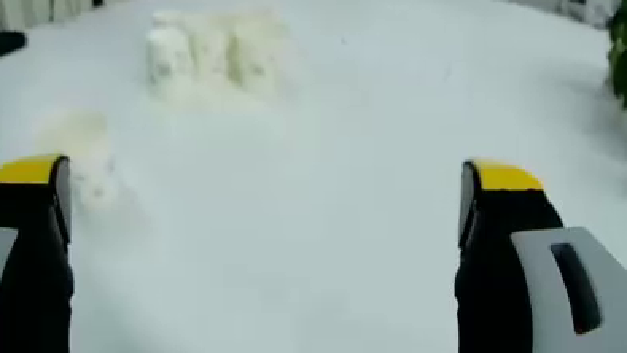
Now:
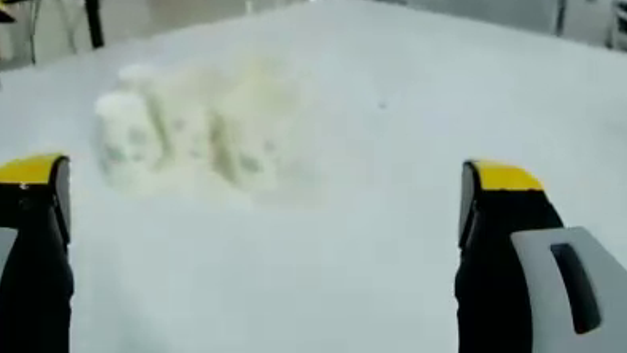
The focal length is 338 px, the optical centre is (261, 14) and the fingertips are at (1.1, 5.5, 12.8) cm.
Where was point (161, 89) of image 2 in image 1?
[190, 26]
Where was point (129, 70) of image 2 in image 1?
[160, 14]
